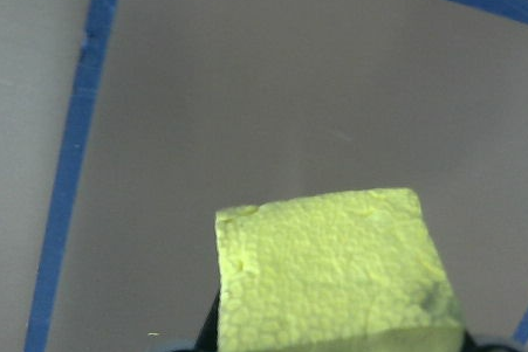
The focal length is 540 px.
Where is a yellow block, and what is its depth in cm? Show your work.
Position in the image: (340, 305)
Endpoints: (220, 295), (452, 290)
Span in pixels = √((452 - 220)² + (295 - 290)²) = 232 px
Actual span ≈ 5.6 cm
Depth = focal length · actual span / span in pixels = 540 · 5.6 / 232 = 13.0 cm
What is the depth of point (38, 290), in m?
0.254
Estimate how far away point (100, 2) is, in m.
0.209
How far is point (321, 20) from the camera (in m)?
0.218
